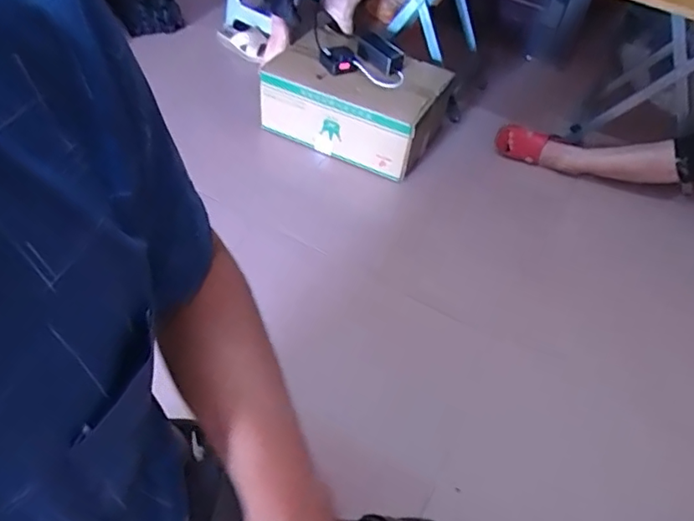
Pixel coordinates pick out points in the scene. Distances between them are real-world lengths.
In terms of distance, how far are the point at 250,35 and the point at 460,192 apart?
0.81m

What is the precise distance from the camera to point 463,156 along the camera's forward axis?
1526 mm

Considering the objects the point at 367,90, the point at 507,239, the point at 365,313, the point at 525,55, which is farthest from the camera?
the point at 525,55

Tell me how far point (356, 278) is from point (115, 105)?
98.9cm

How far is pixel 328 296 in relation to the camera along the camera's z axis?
4.102 ft

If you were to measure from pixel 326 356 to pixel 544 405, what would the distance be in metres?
0.47

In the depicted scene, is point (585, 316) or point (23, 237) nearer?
point (23, 237)

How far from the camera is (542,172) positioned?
152.8 centimetres

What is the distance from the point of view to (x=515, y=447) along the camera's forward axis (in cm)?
111.3

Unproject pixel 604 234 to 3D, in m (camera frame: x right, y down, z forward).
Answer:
(0.641, -0.064, 1.393)

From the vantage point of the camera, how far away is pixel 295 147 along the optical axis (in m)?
1.53

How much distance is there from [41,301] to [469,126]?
143.5 cm

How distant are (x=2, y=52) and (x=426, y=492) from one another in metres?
1.04

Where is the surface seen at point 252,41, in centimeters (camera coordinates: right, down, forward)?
(-29.3, -67.8, 173.5)

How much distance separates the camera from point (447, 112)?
5.216 feet

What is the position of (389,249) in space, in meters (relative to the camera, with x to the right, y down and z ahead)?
(0.120, -0.032, 1.575)

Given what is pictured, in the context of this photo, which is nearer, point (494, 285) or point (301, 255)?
point (301, 255)

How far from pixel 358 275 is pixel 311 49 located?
2.060 ft

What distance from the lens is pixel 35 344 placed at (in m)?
0.23

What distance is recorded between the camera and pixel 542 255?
56.32 inches

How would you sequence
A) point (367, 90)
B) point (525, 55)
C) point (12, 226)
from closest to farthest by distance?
point (12, 226)
point (367, 90)
point (525, 55)

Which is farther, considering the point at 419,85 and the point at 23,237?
the point at 419,85

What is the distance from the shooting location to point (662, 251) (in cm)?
129.4
